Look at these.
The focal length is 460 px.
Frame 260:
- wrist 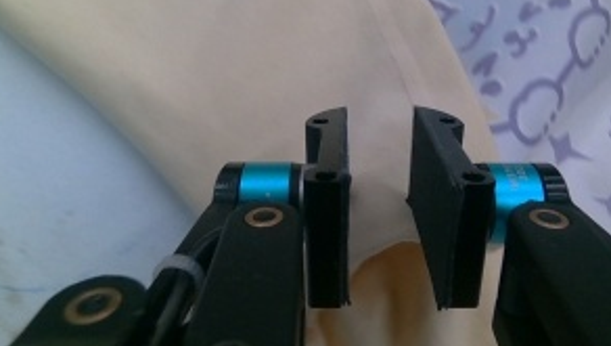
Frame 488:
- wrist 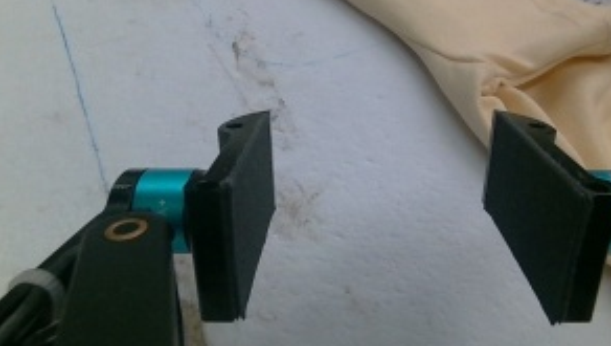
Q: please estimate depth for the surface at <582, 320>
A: ~75 mm
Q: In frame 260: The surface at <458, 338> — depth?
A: ~103 mm
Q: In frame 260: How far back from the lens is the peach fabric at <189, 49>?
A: ~147 mm
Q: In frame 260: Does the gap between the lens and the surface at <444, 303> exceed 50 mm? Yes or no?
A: Yes
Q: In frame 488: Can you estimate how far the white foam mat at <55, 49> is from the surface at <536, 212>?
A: ~175 mm
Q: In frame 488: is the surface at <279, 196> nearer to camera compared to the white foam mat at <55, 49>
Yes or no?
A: Yes
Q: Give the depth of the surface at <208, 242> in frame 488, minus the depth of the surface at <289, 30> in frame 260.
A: -73 mm
